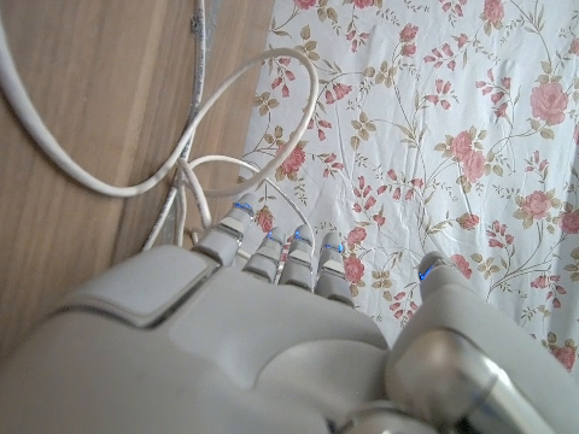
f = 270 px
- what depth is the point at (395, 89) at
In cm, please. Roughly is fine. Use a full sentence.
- Looking through the camera, the point at (395, 89) is about 54 cm away.
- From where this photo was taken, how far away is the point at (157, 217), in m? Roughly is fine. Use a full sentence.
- The point at (157, 217) has a depth from the camera of 0.22 m.
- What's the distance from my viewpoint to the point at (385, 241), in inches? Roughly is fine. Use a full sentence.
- The point at (385, 241) appears at a camera distance of 21 in.
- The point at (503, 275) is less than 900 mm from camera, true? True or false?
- true
